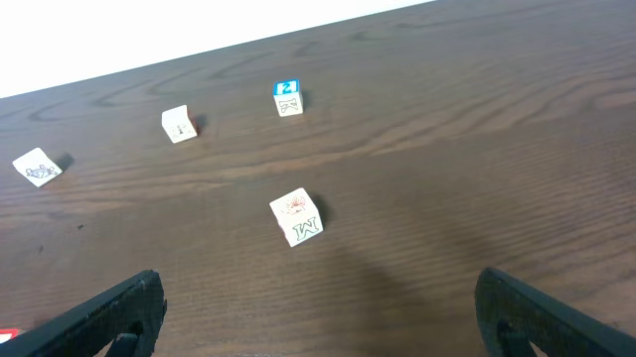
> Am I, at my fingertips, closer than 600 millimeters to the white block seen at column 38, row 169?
Yep
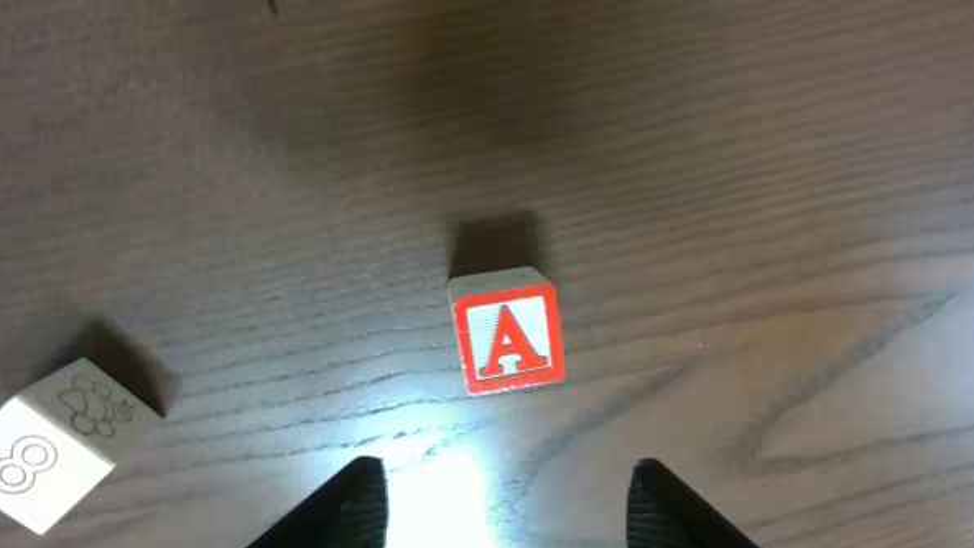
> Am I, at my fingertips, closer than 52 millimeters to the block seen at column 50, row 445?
Nope
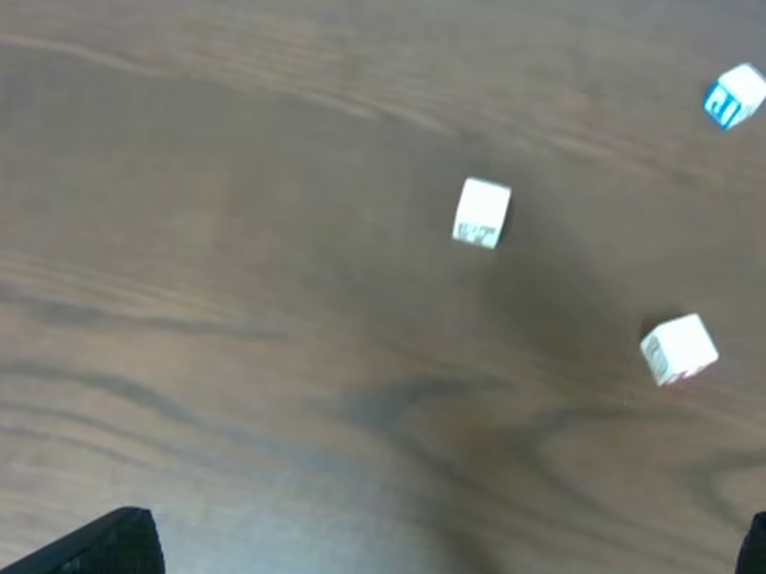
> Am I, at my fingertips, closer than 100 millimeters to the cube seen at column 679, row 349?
Nope
